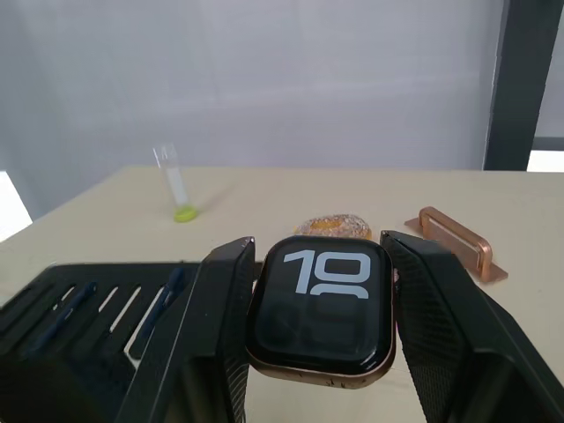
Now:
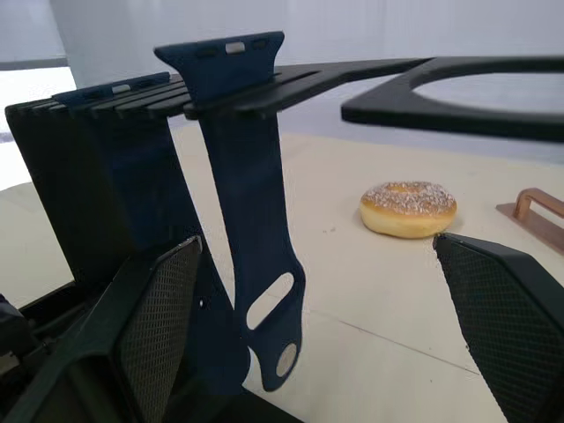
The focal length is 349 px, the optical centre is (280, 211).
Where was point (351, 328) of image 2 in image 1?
hidden
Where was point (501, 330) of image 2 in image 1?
on the gripper
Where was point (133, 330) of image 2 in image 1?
on the gripper
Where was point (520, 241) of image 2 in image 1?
hidden
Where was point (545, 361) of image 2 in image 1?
on the gripper
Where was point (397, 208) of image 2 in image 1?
hidden
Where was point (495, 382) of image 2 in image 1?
on the gripper
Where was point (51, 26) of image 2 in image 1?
out of view
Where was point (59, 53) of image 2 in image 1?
out of view
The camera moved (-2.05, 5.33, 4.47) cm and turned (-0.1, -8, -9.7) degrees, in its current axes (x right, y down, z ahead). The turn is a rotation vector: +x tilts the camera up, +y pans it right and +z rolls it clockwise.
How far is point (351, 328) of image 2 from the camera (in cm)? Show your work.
In image 1: hidden, so can't triangulate
Estimated depth ~ 24.6 cm
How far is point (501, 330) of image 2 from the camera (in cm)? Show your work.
In image 1: it moves with the camera, so can't triangulate
Estimated depth ~ 7.1 cm
